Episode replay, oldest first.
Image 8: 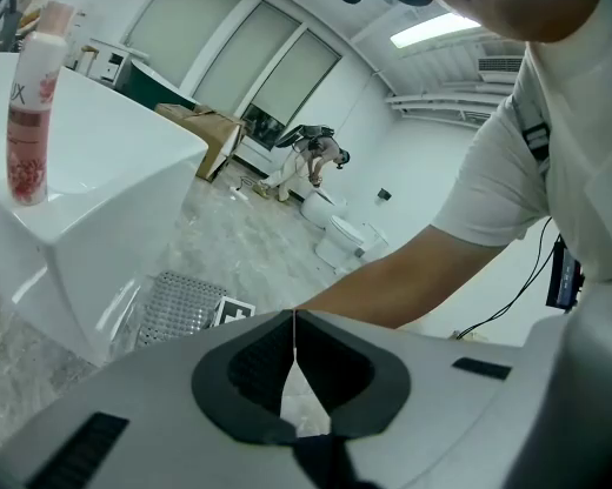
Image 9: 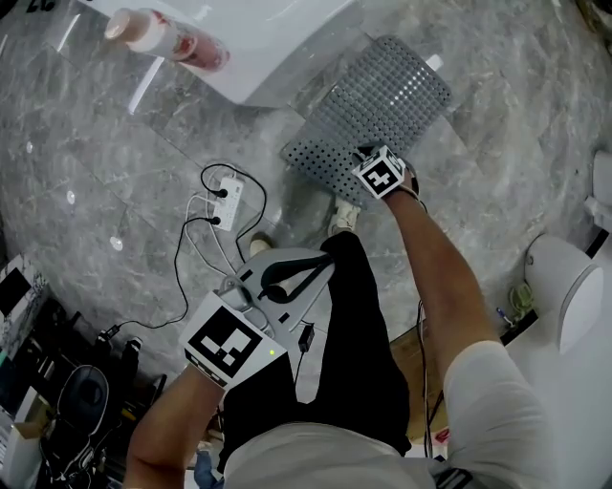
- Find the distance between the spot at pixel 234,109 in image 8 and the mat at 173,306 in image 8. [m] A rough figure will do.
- Around 3.0 metres.
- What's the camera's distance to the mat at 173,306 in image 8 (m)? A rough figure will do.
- Maybe 0.6 metres.
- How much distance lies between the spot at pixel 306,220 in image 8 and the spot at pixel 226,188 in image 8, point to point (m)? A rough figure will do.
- roughly 1.3 metres
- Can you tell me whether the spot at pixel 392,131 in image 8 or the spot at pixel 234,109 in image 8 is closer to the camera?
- The spot at pixel 234,109 in image 8 is closest.
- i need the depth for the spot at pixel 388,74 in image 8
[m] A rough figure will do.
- I'd say 2.1 metres.
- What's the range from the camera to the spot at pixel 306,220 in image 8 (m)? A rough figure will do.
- 2.7 metres from the camera.
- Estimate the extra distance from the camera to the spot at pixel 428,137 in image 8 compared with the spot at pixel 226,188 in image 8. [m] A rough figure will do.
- The gap is 0.4 metres.
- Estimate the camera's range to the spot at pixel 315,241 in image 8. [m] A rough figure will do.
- About 2.3 metres from the camera.
